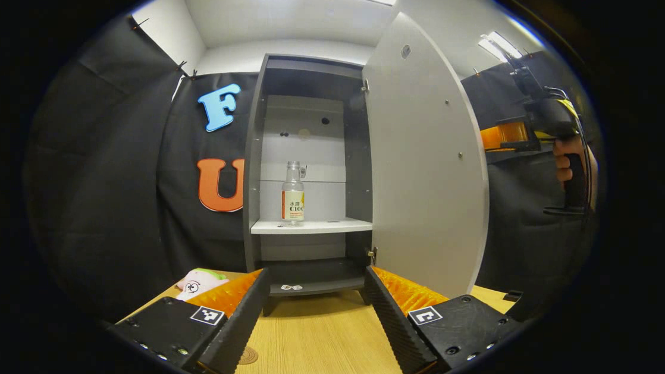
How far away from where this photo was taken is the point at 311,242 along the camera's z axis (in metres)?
0.700

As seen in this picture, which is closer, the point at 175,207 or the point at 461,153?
the point at 461,153

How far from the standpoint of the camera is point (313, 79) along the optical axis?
0.569 meters

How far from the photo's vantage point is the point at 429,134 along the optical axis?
322mm

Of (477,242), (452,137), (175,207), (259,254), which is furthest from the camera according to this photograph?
(175,207)

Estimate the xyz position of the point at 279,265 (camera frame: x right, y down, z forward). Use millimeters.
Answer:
(-188, 323, 614)

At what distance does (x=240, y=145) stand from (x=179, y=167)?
0.355 meters

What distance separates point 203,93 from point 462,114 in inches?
48.10

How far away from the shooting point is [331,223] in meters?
0.550

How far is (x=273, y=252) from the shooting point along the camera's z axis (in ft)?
2.157

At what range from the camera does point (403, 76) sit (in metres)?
0.367

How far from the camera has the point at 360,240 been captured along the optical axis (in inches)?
23.60

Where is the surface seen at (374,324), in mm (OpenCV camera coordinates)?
(123, 430, 384)

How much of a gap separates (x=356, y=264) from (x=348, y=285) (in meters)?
0.159

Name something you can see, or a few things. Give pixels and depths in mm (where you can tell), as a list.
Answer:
- door (425, 167): 340 mm
- pink plush toy (199, 281): 447 mm
- clear bottle (292, 194)
- grey cabinet (256, 167)
- round brown coaster (247, 355)

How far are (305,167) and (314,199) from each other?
0.476 feet

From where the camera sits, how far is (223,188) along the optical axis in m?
0.801

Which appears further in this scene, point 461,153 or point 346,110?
point 346,110
